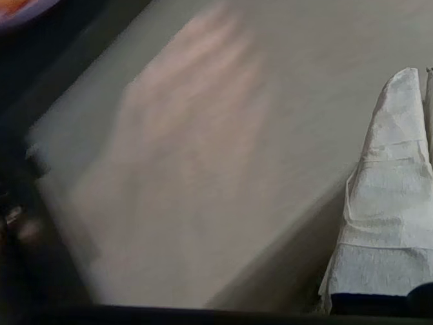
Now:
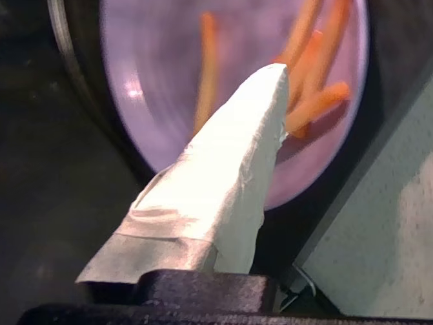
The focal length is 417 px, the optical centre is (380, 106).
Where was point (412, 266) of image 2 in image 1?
[121, 139]
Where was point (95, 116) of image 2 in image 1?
out of view
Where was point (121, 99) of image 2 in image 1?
out of view
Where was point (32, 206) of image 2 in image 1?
out of view
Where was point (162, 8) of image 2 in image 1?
out of view
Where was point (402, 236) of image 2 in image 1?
[121, 116]
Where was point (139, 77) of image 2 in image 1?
out of view
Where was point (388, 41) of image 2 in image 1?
out of view
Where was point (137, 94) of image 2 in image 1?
out of view
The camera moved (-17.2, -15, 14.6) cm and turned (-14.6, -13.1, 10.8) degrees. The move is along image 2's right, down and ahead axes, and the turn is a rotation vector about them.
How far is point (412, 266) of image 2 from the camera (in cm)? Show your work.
Same point in image 1: (121, 139)
Lens distortion: small
Corrected for the turn = (121, 139) rotated by (14.6, 13.1, -10.8) degrees = (238, 69)
Shift in y = 69 − 266 = -197 px
Pixels from centre = 69 − 106 = -37 px
Depth = (focal length × move down − pixels from centre × move ahead) ÷ shift = (417 × (-15) − (-37) × 14.6) ÷ (-197) = (-6255 − (-540.2)) ÷ (-197) = -5714.8 ÷ (-197) = 29.0 cm
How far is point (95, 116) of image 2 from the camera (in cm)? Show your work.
Same point in image 1: out of view, so can't triangulate
Depth by eye ≈ 32.9 cm
